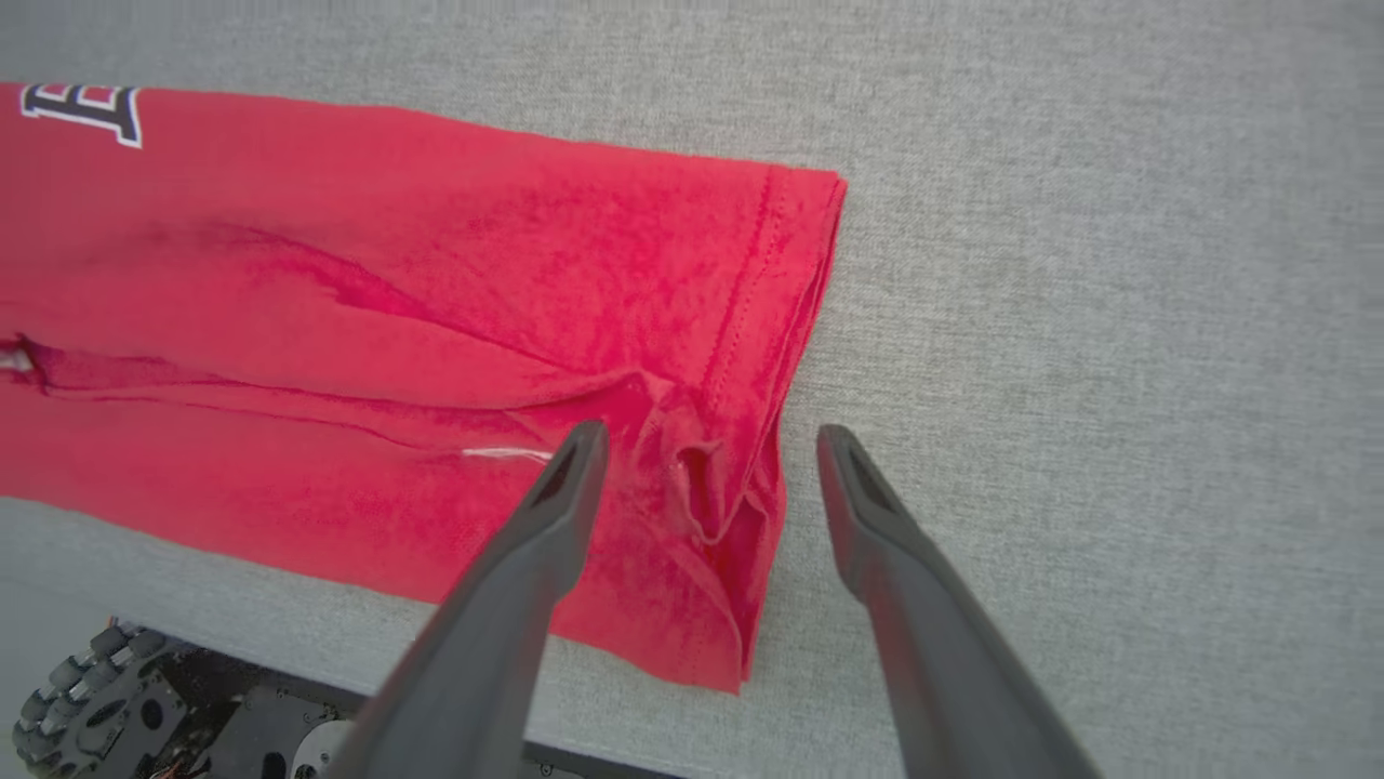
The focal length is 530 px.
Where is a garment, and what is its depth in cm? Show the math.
Position in the image: (333, 299)
Opposite edges: (358, 583), (426, 114)
Size in pixels = sqrt((426 - 358)^2 + (583 - 114)^2) = 474 px
Real size ≈ 14.1 cm
Distance = focal length * real size / size in pixels = 530 * 14.1 / 474 = 15.8 cm
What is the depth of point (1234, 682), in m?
0.128
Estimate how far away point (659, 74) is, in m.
0.150
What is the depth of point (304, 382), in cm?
15.3
